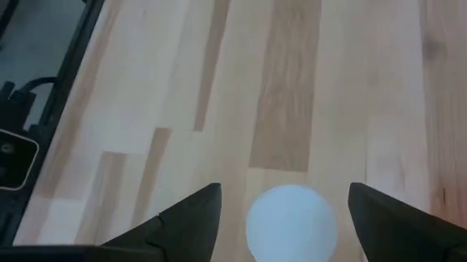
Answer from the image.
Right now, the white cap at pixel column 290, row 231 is 30 mm from the gripper tips.
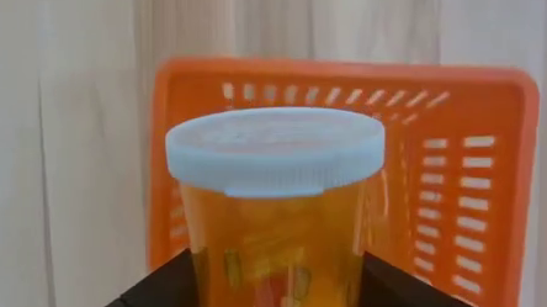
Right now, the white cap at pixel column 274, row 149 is 48 mm from the gripper tips.
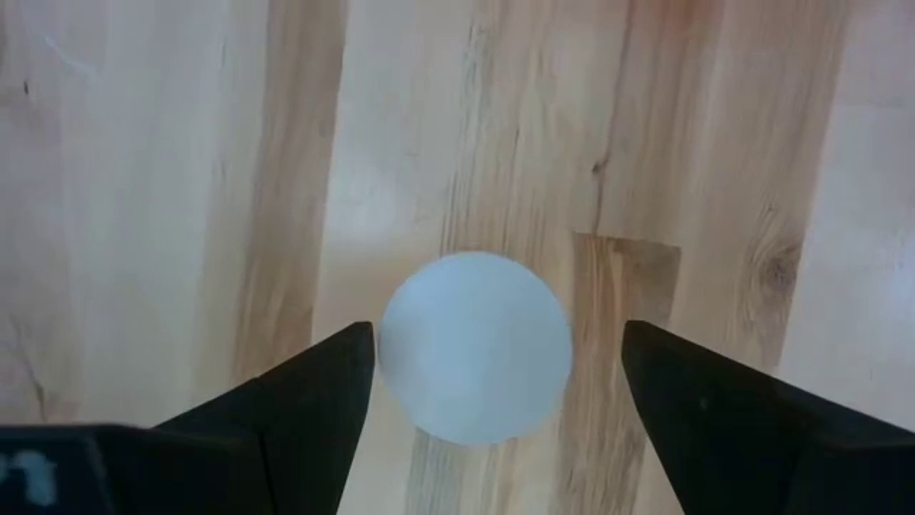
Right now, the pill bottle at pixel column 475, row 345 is 9 mm from the gripper tips.
